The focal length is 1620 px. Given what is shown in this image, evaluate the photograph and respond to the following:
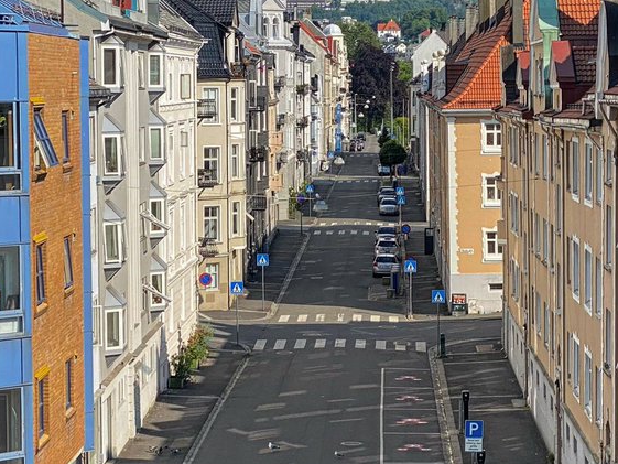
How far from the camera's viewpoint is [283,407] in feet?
173

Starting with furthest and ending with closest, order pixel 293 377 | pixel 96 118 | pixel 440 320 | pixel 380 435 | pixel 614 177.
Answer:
pixel 440 320 > pixel 293 377 > pixel 380 435 > pixel 96 118 > pixel 614 177

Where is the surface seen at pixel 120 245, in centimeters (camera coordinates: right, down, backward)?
(-501, 35, -4317)

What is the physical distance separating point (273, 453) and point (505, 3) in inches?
1364

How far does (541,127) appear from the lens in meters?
46.8

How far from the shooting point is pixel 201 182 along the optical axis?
237 ft

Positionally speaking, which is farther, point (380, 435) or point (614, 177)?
point (380, 435)

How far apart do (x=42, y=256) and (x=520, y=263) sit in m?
29.7

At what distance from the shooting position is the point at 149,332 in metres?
50.4

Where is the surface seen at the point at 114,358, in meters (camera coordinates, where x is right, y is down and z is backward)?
(-5.17, 3.36, -42.96)

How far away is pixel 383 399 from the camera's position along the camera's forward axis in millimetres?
53812

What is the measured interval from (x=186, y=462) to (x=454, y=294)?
1131 inches

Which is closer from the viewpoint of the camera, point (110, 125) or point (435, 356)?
point (110, 125)

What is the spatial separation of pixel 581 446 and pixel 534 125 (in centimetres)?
1385

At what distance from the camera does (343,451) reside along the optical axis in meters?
46.1

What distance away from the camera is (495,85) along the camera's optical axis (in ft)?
237

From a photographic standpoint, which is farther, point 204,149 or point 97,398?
point 204,149

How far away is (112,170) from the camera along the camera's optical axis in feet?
141

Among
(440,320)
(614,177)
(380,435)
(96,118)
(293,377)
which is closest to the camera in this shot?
(614,177)

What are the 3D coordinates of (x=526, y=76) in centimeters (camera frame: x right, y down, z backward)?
(672, -481, -4992)

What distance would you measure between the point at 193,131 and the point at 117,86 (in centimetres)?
2028

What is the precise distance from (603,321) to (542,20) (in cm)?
1335

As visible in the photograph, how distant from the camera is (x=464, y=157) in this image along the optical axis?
235 feet
